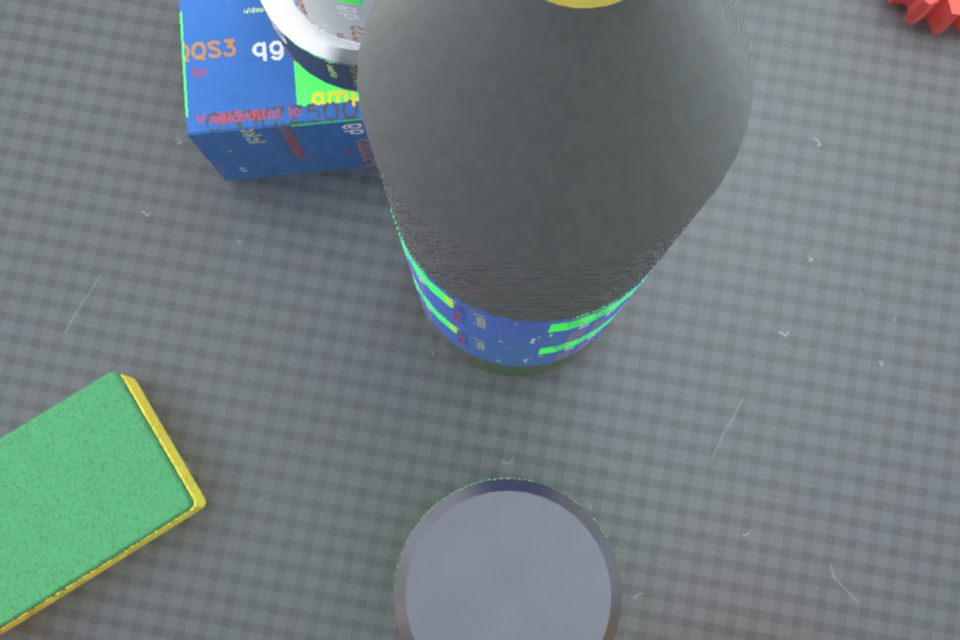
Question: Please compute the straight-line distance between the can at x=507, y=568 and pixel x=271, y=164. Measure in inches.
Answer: 8.4 inches

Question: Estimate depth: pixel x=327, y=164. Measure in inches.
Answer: 18.0 inches

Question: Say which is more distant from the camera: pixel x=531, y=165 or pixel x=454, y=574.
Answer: Pixel x=454, y=574

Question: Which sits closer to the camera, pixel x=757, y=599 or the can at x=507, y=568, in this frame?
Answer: The can at x=507, y=568

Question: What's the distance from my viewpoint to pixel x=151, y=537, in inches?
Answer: 17.0 inches

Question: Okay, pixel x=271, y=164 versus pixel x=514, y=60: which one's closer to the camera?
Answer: Pixel x=514, y=60

